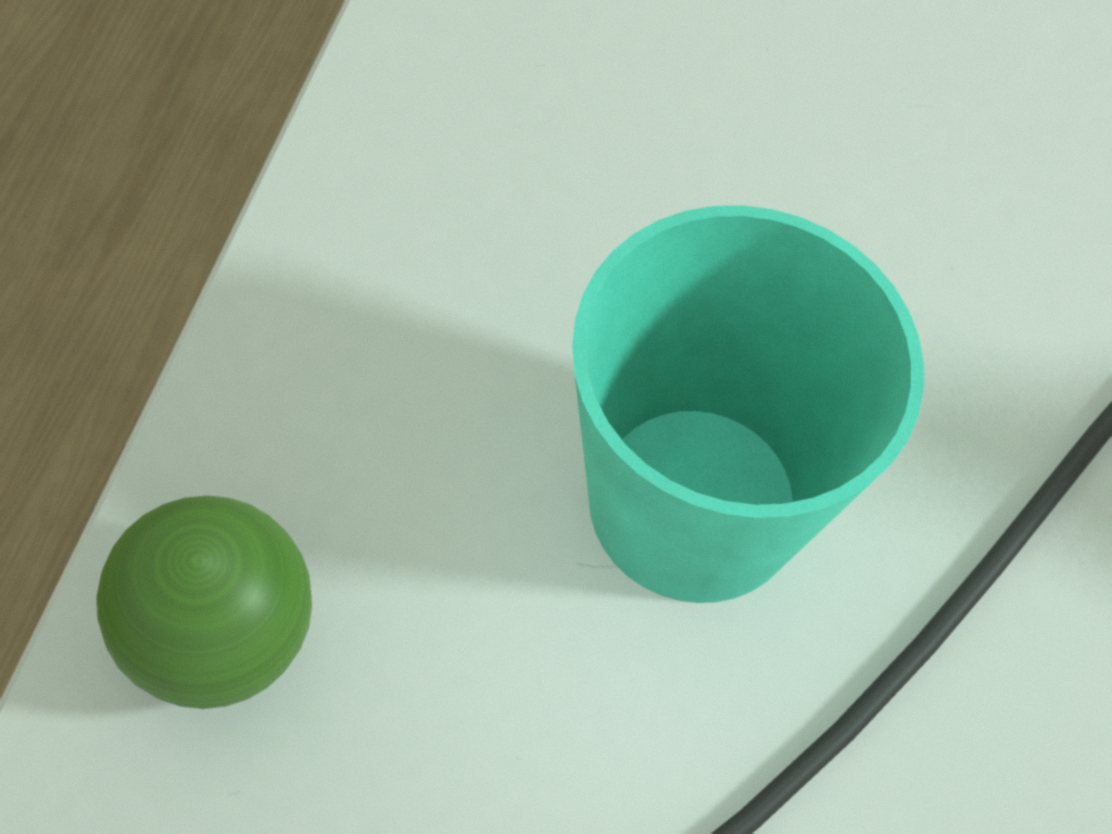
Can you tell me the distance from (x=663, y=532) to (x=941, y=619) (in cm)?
8.9

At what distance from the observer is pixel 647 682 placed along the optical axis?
0.480 meters

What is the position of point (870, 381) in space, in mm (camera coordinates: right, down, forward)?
(74, -8, 456)

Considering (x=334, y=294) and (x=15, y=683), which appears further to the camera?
(x=334, y=294)

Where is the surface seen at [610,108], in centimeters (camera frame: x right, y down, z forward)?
(1.6, -8.8, 55.7)

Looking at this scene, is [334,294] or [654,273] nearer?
[654,273]

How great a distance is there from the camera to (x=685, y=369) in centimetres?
49.5

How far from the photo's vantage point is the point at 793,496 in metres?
0.501

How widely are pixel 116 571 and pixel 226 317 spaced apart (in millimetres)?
100

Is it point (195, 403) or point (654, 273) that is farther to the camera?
point (195, 403)

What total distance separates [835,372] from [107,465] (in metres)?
1.093

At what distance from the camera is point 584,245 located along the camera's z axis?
53.6cm

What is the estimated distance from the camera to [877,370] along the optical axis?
452 millimetres

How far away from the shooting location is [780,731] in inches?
18.77

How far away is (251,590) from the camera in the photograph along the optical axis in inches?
17.04

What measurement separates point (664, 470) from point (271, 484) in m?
0.101

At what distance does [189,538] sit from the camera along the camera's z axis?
1.423ft
